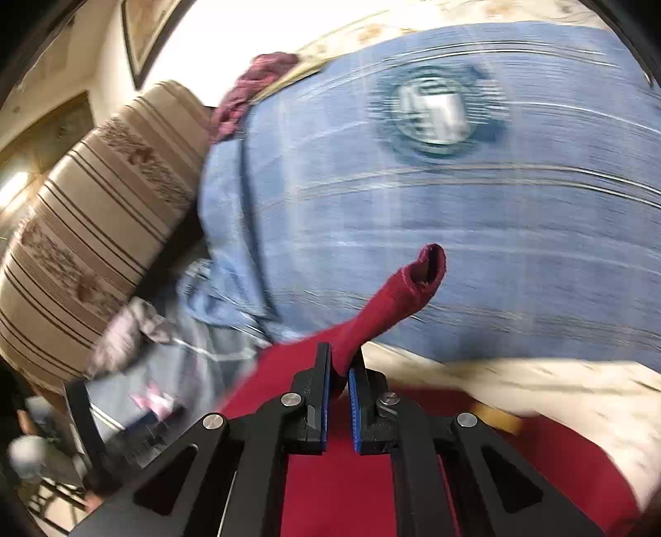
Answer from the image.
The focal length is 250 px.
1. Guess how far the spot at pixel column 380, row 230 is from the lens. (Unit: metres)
0.287 metres or so.
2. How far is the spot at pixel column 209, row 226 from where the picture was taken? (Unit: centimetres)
47.7 centimetres, roughly.
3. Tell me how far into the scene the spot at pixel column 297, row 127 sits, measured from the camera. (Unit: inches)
About 12.1 inches.
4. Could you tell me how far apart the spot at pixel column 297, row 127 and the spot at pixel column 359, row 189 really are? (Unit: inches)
I get 5.3 inches.
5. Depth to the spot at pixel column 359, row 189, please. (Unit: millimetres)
That's 287 millimetres.
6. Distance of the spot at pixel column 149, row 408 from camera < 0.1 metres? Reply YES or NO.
NO
